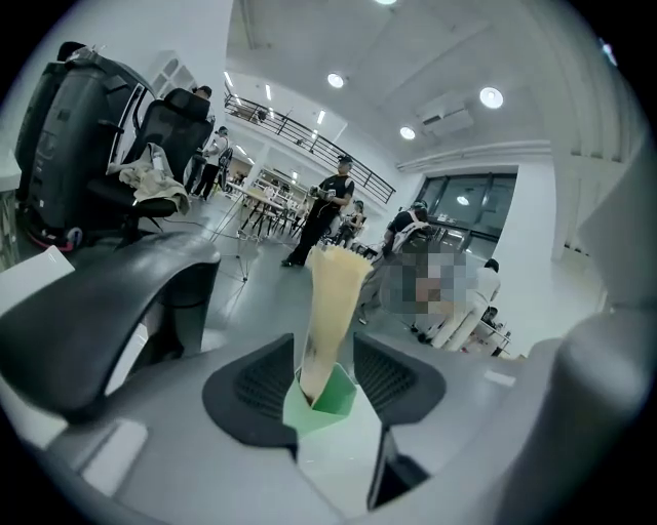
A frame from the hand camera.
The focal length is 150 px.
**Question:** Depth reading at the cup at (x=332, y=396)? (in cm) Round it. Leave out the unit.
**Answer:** 13

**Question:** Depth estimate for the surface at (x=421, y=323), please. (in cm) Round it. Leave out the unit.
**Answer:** 201

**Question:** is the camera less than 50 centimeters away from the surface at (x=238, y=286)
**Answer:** nope

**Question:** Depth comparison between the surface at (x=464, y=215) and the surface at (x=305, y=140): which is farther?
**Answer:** surface at (x=305, y=140)

